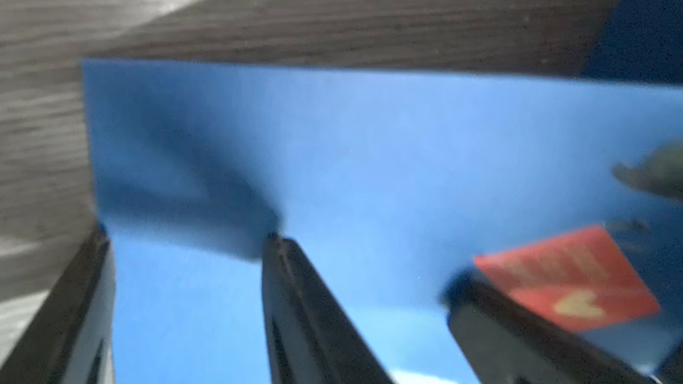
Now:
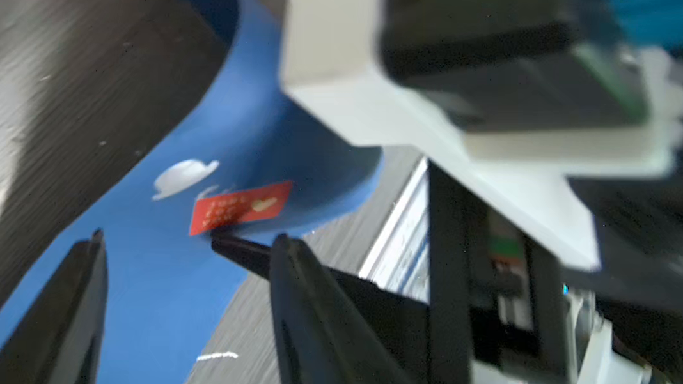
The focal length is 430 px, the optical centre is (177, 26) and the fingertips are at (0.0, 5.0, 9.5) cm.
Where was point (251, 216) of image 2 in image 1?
[541, 310]
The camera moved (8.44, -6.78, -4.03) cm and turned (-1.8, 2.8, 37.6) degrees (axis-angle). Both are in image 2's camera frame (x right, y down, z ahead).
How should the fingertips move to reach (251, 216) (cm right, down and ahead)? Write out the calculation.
In image 1: (541, 310)
Lens distortion: small
With the camera's turn undone = (541, 310) rotated by (1.8, -2.8, -37.6) degrees = (590, 23)
Parallax in x = 590 - 251 = 339 px
Pixels from centre = 590 - 177 = 413 px
Depth = (focal length * move right - pixels from centre * move ahead) / parallax = (430 * 8.44 - 413 * (-4.03)) / 339 = (3629.2 - (-1664.39)) / 339 = 5293.59 / 339 = 15.6 cm
Right of the camera ~ 2.7 cm
Down from the camera ~ 6.5 cm
From the fingertips = (right, down, depth) - fingertips = (2.7, 6.5, 15.6) - (0.0, 5.0, 9.5) = (2.7, 1.5, 6.1) cm
Between the fingers? no
